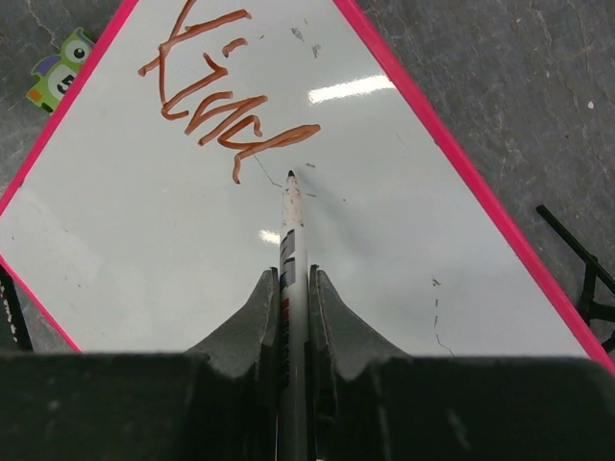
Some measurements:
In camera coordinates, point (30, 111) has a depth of 32.9 centimetres.
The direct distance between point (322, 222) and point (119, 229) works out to 12.8 centimetres.
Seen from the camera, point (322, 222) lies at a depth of 19.0 centimetres.
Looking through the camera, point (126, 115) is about 21.1 centimetres away.
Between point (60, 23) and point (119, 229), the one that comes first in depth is point (119, 229).
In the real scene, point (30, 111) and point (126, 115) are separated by 18.0 centimetres, point to point.
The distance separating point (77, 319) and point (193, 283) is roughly 12.0 centimetres.
